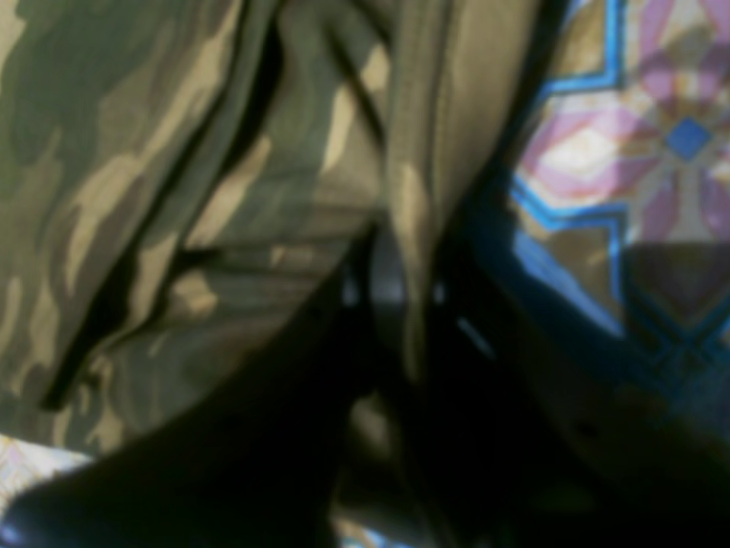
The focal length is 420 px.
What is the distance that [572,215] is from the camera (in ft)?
0.315

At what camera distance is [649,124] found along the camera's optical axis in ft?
0.292

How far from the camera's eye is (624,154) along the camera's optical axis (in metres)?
0.091

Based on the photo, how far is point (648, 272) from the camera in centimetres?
9.2

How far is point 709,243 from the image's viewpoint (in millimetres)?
87

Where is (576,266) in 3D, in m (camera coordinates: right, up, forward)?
(0.052, 0.002, 0.097)

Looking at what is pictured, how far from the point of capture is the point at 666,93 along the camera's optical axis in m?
0.087

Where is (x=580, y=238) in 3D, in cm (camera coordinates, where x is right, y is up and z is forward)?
(5.2, 0.9, 9.6)

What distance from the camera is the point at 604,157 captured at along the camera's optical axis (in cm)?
9.2

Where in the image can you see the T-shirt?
(112, 189)

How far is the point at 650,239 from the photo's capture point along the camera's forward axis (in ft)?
0.298
